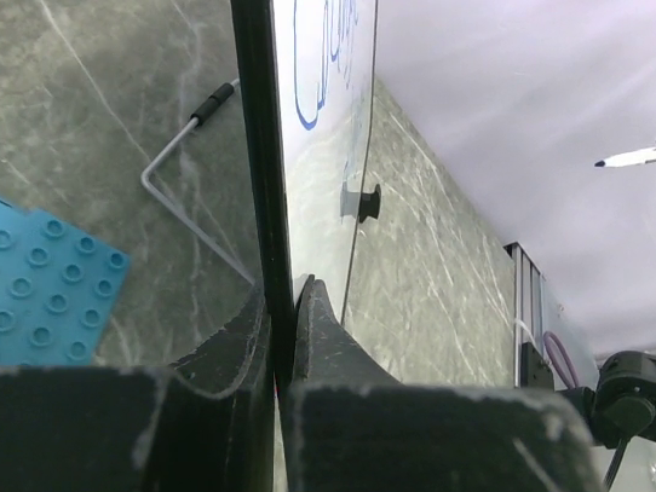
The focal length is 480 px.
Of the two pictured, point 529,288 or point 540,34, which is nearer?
point 540,34

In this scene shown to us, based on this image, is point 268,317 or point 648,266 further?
point 648,266

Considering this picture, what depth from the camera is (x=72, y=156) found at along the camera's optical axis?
0.257 meters

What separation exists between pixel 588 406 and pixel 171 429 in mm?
577

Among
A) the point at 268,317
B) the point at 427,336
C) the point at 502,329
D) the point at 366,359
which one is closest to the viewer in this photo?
the point at 366,359

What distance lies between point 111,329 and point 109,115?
0.440 ft

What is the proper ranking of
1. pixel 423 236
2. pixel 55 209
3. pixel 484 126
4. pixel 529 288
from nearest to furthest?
1. pixel 55 209
2. pixel 423 236
3. pixel 484 126
4. pixel 529 288

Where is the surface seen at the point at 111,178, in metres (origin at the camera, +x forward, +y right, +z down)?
(0.270, -0.126, -0.040)

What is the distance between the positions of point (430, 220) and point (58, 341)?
0.442 metres

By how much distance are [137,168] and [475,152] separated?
52.2cm

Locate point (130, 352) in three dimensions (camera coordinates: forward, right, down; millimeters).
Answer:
(242, -102, 55)

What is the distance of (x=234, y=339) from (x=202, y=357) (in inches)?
0.41

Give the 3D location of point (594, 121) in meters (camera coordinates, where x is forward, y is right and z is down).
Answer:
(0.616, 0.346, -0.162)

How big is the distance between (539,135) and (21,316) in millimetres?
640

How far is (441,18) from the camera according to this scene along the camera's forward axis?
0.584 metres

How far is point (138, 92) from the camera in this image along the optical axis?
0.307 m

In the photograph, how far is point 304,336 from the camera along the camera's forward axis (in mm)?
97

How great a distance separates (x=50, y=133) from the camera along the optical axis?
252 millimetres

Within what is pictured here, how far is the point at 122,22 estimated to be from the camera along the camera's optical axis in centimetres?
32.0

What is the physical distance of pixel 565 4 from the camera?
1.782 ft

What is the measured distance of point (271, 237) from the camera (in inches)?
3.77

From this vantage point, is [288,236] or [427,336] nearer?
[288,236]

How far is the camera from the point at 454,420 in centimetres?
3.3
